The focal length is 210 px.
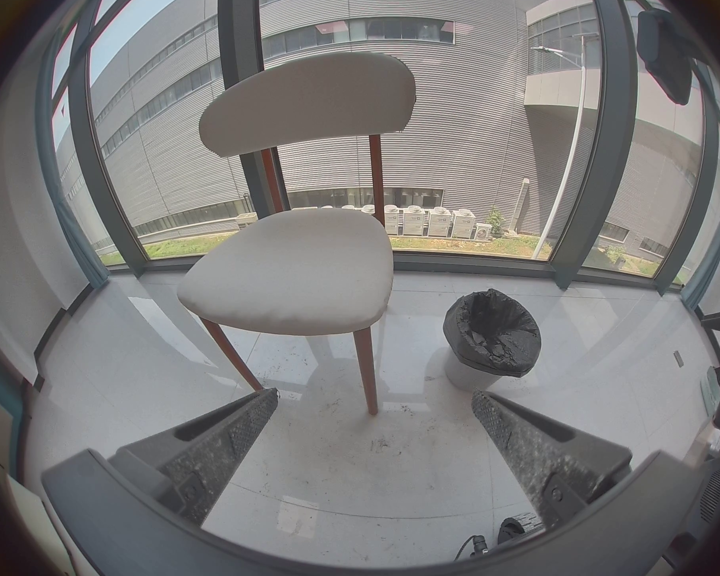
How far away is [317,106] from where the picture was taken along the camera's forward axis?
0.30 m

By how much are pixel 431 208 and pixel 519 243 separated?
1.727 feet

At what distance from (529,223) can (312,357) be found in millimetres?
1150

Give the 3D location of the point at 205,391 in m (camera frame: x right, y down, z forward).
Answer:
(-0.555, 0.364, 0.586)

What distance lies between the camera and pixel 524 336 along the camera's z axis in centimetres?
41.3

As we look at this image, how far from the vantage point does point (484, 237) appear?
909 mm

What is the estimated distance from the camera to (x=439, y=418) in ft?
1.65

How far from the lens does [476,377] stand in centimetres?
47.1

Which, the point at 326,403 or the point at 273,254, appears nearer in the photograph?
the point at 273,254

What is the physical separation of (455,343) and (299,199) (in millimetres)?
874

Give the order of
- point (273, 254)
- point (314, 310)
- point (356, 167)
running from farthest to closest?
point (356, 167), point (273, 254), point (314, 310)

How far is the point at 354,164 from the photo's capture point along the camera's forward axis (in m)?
0.78

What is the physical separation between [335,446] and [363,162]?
990 millimetres

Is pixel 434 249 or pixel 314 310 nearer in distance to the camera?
pixel 314 310

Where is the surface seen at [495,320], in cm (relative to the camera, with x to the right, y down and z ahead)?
(40.8, 9.6, 54.3)

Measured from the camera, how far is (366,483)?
1.297ft

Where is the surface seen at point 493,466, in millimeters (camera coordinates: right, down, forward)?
(356, 480, 375)

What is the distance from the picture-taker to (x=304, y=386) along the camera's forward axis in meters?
0.60

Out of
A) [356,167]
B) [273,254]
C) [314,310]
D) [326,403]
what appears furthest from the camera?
[356,167]

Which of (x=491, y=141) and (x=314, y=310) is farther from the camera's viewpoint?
(x=491, y=141)

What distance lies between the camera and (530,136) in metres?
0.57

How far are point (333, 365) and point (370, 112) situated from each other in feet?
2.23

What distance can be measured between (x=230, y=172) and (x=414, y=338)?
1.08m
